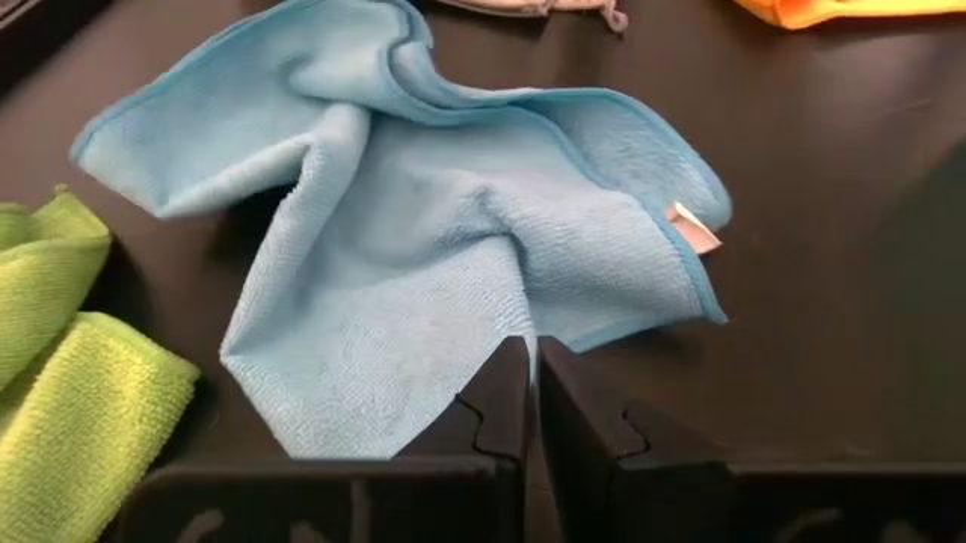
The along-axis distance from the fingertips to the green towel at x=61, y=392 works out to 0.034 m.
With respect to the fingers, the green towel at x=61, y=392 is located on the left.
